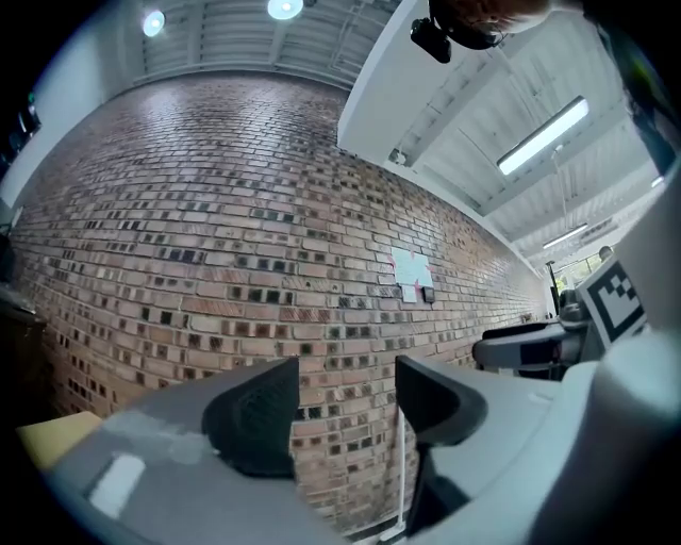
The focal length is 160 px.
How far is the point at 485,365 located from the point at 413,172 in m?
1.745

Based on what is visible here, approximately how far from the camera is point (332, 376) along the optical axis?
21.33 inches

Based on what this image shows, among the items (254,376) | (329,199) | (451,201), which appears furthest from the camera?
(451,201)

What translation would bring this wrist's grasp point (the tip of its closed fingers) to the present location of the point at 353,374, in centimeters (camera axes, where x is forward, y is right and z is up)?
(46.2, 2.5, -32.6)

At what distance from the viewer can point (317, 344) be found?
1.848ft

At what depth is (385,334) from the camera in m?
0.679

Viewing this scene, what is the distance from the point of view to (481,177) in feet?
4.731

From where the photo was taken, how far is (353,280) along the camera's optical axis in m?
0.708

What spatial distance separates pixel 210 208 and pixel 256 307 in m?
0.505

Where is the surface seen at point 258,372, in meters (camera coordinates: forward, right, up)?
(0.064, -0.041, -0.045)

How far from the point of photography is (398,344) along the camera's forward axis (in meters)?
0.687

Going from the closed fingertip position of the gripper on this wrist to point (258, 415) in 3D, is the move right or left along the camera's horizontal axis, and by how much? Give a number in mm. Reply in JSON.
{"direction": "left", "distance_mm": 46}

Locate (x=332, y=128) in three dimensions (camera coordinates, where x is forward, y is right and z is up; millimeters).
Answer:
(1147, -114, 1346)

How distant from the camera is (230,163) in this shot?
666 millimetres

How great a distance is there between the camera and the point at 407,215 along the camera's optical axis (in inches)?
40.70

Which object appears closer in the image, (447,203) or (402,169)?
(402,169)

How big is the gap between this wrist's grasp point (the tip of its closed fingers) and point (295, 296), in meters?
0.521

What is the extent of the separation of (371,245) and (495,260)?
183.9 centimetres

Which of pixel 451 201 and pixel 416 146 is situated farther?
pixel 451 201

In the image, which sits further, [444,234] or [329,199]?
[444,234]

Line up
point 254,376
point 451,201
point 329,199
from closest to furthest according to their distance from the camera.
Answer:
point 254,376 → point 329,199 → point 451,201

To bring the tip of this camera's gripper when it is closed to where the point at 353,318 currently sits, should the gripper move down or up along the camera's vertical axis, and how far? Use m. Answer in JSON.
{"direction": "down", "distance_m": 0.119}

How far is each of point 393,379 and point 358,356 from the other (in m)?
0.208

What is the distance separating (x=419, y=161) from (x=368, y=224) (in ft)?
3.602

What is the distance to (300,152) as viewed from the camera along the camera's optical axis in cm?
87.5

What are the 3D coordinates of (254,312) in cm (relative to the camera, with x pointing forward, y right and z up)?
(51.8, -31.9, -12.5)

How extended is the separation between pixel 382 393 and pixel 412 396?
679 millimetres
